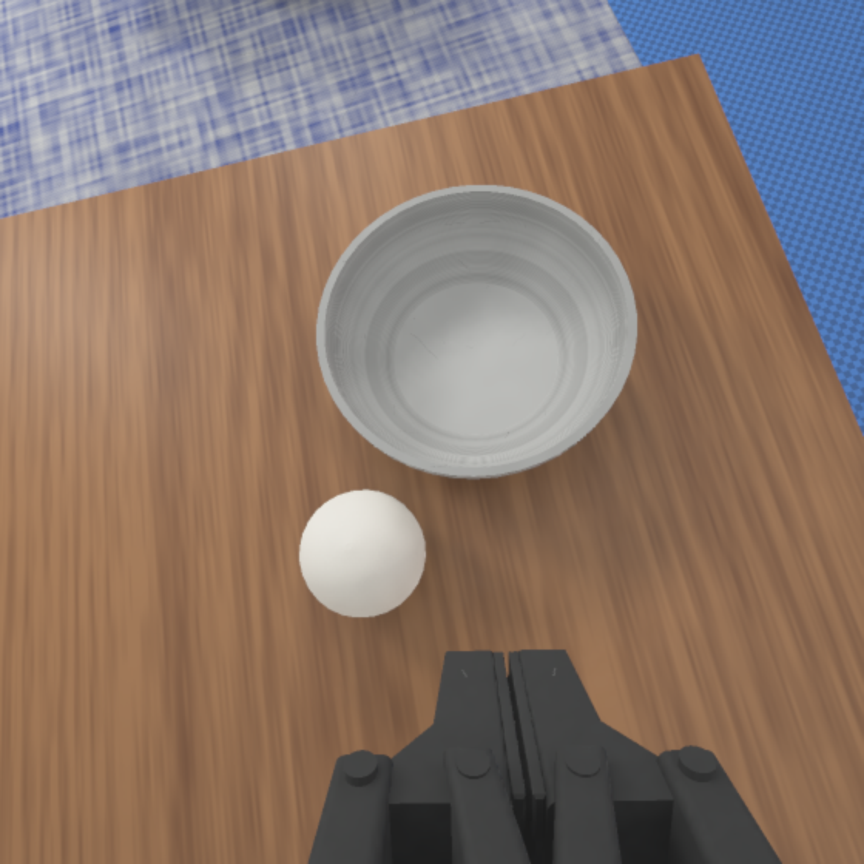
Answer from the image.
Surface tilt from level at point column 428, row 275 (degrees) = 39
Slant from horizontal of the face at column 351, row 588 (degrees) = 37
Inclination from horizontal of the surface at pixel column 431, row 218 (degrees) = 74
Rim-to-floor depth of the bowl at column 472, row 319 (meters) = 0.029
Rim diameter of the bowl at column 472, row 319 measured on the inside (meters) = 0.098
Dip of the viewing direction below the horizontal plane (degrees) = 73
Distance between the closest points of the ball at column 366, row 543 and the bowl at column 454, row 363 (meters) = 0.012
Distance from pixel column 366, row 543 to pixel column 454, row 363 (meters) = 0.080
